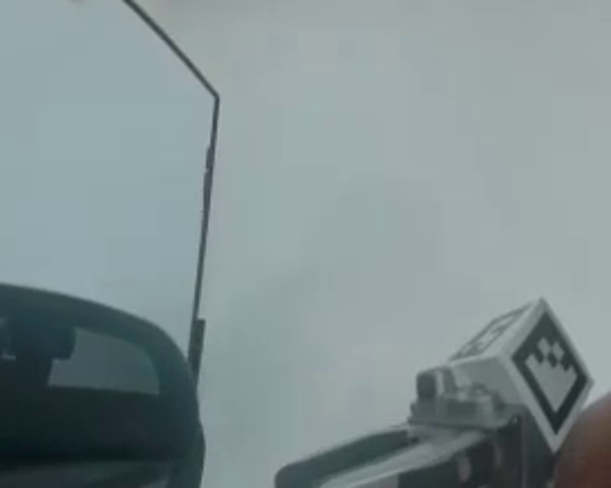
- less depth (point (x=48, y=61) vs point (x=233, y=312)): Point (x=48, y=61).
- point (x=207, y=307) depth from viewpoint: 88.3 cm.
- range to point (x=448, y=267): 84.6 cm.
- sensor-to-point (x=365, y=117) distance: 100.7 cm.
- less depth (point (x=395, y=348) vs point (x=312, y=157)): Point (x=395, y=348).
